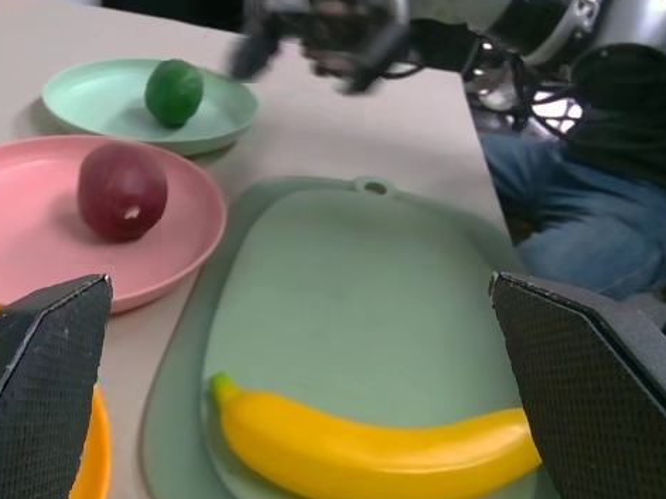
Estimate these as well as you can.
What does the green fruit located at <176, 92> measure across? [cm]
Looks like 5.0 cm.
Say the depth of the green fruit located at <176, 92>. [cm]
Around 49.0 cm.
